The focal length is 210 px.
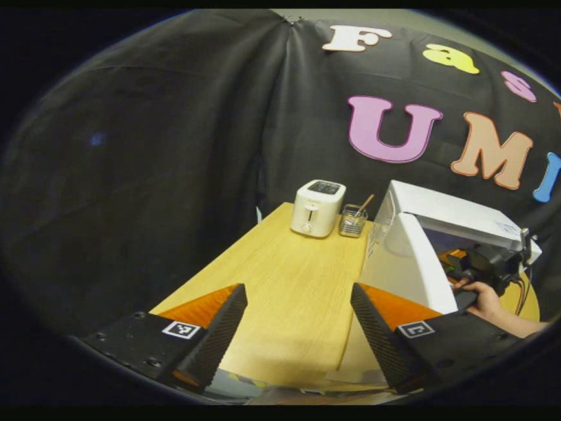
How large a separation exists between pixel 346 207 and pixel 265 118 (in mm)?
476

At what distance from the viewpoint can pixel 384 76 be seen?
0.49 meters

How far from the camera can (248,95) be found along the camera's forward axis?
59.2cm

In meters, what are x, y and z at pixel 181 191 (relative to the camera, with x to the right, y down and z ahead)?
(-0.273, -0.059, 0.519)

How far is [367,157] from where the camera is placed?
0.65 metres

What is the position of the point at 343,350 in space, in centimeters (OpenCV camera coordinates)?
(10.0, 27.1, 26.3)

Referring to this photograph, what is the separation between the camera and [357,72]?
52.7cm

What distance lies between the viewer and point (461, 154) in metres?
0.46

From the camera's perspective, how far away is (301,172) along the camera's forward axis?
2.474 ft

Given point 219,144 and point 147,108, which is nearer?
point 147,108

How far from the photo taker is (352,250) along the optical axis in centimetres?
55.5

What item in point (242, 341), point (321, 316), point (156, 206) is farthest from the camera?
point (156, 206)

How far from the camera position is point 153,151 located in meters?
0.41

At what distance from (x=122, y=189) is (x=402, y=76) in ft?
2.92

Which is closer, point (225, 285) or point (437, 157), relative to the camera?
point (225, 285)

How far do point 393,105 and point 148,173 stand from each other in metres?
0.75

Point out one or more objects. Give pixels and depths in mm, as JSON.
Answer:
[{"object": "wooden table", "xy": [280, 278], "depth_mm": 424}, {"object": "toaster", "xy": [317, 208], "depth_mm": 536}, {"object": "white microwave", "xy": [442, 217], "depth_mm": 286}]

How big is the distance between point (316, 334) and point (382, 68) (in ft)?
2.85
